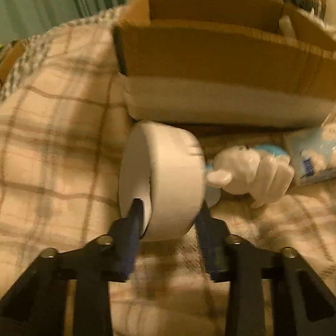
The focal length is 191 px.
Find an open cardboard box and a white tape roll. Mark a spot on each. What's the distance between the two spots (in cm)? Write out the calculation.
Open cardboard box: at (231, 65), depth ≈ 11.4 cm
White tape roll: at (166, 179), depth ≈ 10.0 cm
Offset across the image ≈ 8.6 cm
Depth offset = 11.4 − 10.0 = 1.4 cm
Total distance = √(offset across the image² + depth offset²) = √(8.6² + 1.4²) = 8.7 cm
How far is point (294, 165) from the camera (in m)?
0.141
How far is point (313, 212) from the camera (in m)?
0.118
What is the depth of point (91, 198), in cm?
14.7
